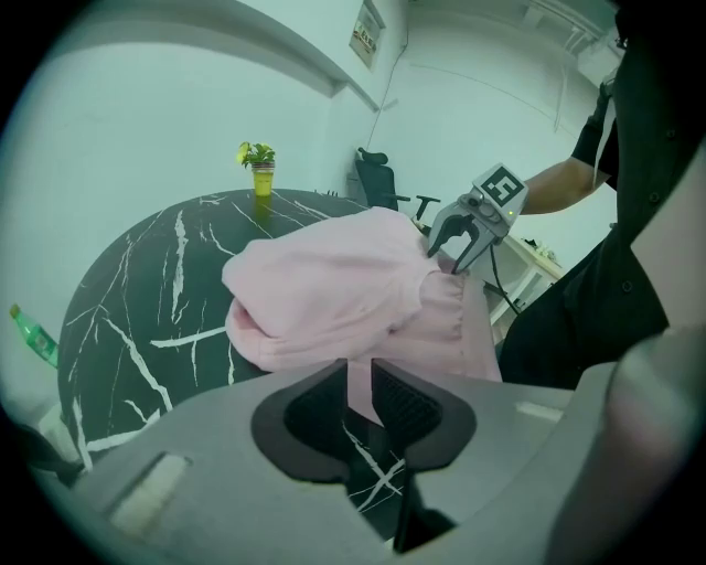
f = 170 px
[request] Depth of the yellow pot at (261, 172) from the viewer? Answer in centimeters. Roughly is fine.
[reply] 41 centimeters
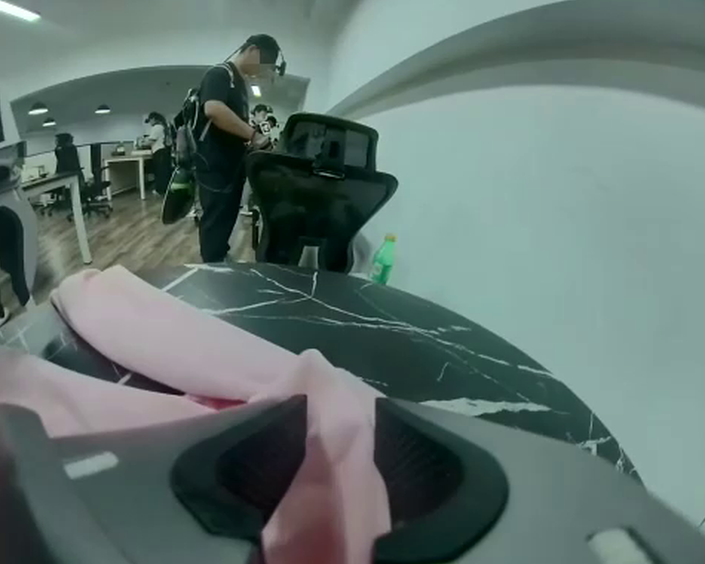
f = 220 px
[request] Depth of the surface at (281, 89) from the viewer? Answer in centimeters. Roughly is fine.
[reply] 314 centimeters
